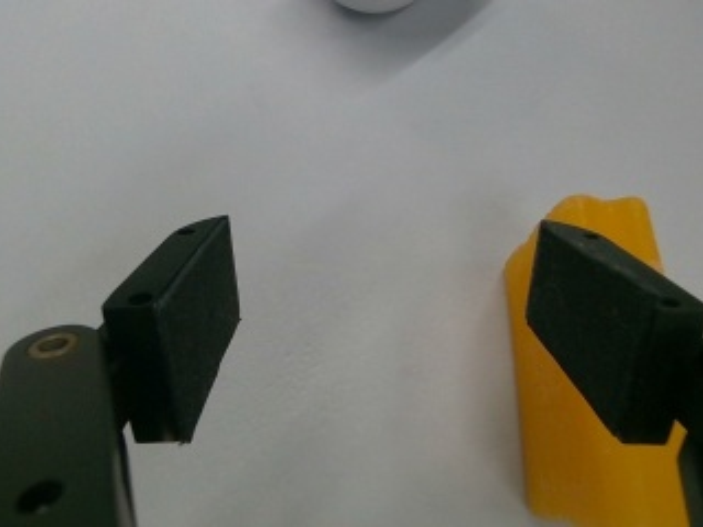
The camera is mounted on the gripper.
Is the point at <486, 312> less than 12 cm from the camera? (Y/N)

N

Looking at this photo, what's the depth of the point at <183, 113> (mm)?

248 mm

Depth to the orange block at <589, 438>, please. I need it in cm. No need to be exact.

14 cm

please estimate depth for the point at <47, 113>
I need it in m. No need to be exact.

0.24 m

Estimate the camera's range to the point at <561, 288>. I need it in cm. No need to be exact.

10 cm

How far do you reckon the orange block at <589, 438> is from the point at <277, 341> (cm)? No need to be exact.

12 cm

